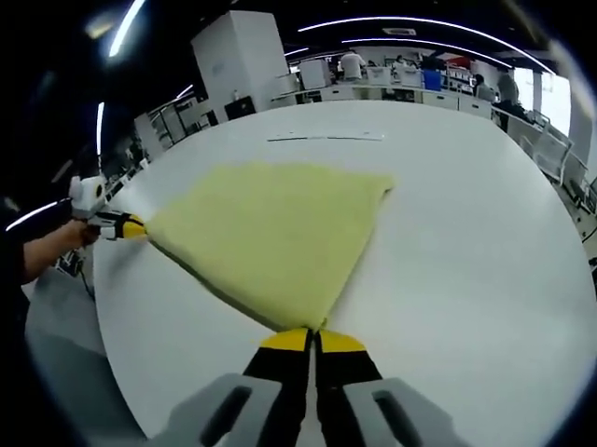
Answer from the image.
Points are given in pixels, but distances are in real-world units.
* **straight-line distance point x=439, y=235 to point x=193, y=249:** 267 millimeters
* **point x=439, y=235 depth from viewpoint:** 157 millimeters
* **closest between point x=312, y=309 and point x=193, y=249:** point x=312, y=309
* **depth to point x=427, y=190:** 205 millimeters
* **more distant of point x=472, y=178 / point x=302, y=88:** point x=302, y=88
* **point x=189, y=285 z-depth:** 176 millimeters
